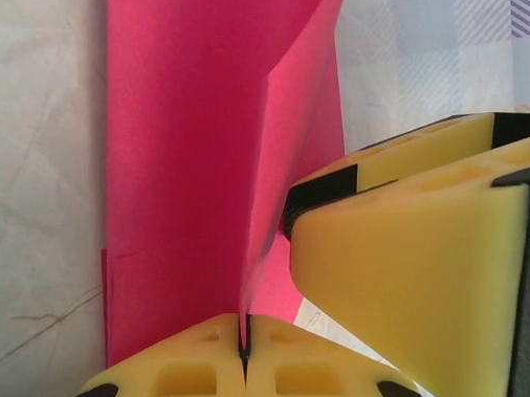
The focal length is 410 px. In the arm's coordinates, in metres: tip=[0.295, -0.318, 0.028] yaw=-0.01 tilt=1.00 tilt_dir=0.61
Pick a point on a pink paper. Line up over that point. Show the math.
Pink paper: pixel (223, 91)
Going straight down, the gripper lands at: (245, 338)
Gap right in the picture ≈ -0.003 m
Gap up in the picture ≈ 0.056 m
Picture right, in the arm's axes = (cos(yaw), sin(yaw)) = (cos(-0.01), sin(-0.01)) = (1.000, -0.010)
Picture up, in the arm's axes = (-sin(yaw), cos(yaw)) = (0.010, 1.000)
Move = gap right × picture right + gap up × picture up = -0.003 × (1.000, -0.010) + 0.056 × (0.010, 1.000) = (-0.002, 0.056) m
New position = tip + move = (0.295, -0.318) + (-0.002, 0.056) = (0.293, -0.262) m
Distance to move = √((-0.002)² + 0.056²) = 0.056 m
Already lined up (within 0.02 m)? 0.056 ≥ 0.02, so no
